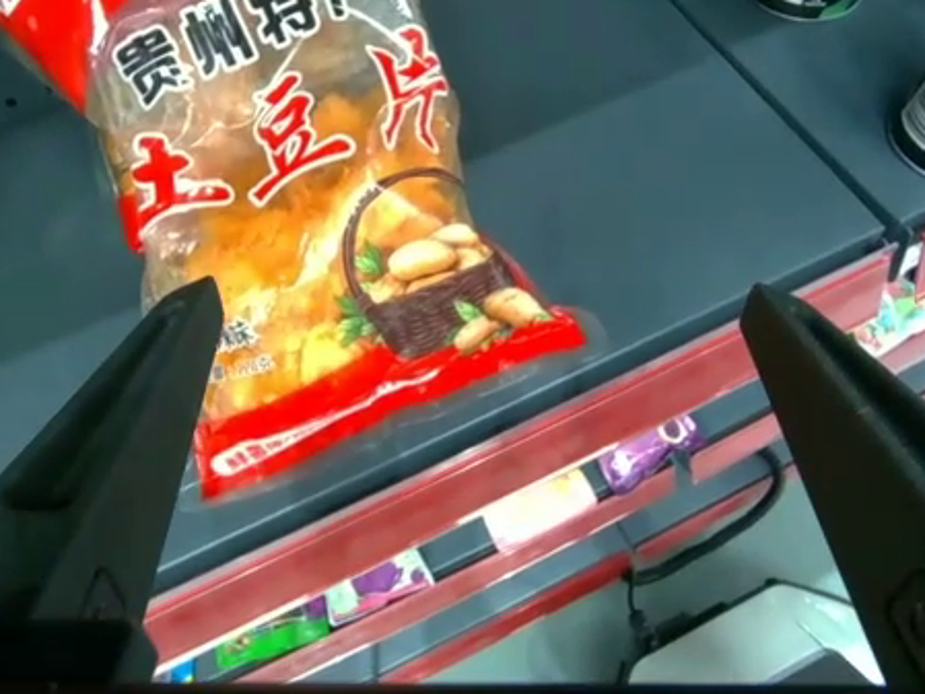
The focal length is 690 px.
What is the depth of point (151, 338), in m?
0.105
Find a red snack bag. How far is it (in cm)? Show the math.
Pixel: (246, 64)
Edges: (121, 217), (437, 56)
Span in the image = sqrt((437 - 121)^2 + (217 - 56)^2) = 355 px
Real span: about 14.7 cm
Distance from the camera = focal length * real span / span in the image = 690 * 14.7 / 355 = 28.6 cm
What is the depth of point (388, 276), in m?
0.270
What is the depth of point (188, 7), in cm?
25.9
